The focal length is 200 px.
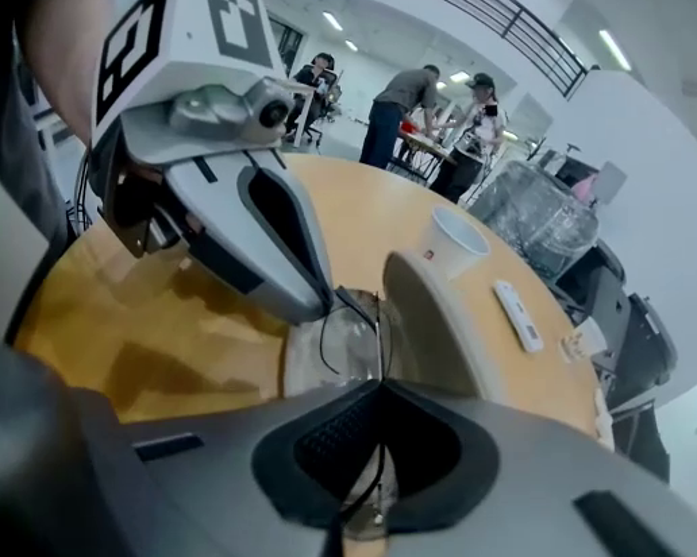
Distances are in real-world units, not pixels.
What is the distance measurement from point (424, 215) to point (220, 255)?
0.389 meters

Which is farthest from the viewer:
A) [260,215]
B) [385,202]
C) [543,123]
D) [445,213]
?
[543,123]

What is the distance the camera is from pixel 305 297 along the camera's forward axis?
11.2cm

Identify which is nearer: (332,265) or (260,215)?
(260,215)

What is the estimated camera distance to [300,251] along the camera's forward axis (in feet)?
0.427

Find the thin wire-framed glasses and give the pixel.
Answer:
(349, 331)

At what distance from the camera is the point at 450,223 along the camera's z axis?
8.11 inches

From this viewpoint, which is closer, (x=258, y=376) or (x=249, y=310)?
(x=258, y=376)

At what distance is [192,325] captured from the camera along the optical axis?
133 mm

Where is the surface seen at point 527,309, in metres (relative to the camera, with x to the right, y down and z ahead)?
(0.355, 0.062, 0.312)

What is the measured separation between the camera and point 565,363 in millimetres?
251

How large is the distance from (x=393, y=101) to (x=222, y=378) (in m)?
1.810

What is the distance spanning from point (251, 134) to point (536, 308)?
547 mm

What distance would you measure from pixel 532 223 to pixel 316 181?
1.092m

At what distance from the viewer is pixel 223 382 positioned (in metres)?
0.119

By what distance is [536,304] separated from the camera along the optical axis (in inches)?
13.70

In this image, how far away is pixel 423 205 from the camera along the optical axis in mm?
424

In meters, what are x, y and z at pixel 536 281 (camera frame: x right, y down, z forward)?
(0.548, 0.005, 0.448)
